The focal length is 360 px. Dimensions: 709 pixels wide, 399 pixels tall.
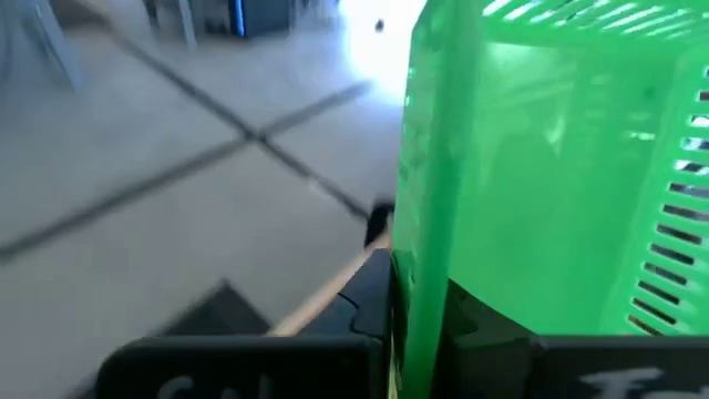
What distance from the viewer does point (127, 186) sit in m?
1.77

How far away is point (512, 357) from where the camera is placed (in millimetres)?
40

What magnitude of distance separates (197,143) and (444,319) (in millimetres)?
2251

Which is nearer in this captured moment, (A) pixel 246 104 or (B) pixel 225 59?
(A) pixel 246 104

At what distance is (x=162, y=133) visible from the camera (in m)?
2.11

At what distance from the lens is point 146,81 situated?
2506 millimetres

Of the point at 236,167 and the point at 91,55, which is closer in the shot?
the point at 236,167

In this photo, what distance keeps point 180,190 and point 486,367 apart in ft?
6.48

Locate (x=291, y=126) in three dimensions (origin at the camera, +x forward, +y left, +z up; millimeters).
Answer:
(2294, 422, 487)

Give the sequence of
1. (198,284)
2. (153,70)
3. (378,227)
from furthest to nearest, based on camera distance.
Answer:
(153,70) → (198,284) → (378,227)

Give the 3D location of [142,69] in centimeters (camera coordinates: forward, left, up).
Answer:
(261.0, 158.4, 98.3)

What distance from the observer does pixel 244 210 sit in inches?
68.50

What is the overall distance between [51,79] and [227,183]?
1.66m

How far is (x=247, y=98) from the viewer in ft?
8.14

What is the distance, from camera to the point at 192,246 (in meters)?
1.56

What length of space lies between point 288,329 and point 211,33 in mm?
3429

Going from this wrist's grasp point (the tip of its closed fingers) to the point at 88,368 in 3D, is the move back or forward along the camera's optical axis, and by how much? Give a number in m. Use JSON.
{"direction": "forward", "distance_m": 1.059}

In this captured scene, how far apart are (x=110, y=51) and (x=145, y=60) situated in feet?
1.06

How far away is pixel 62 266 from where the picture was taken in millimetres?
1426

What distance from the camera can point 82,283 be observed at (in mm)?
1384

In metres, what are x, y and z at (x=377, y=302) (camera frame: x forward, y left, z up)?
(0.071, -0.004, -0.020)

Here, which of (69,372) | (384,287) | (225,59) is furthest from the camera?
(225,59)

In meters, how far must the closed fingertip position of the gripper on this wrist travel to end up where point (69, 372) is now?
1.51

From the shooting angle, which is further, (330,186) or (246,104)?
(246,104)

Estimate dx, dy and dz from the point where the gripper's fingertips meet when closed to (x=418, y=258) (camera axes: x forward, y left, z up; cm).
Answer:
(-4.8, 0.0, 0.9)

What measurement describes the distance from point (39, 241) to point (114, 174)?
1.504ft

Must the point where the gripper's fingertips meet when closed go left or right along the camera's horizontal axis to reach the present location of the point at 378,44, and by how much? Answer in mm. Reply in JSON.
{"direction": "right", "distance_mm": 185}
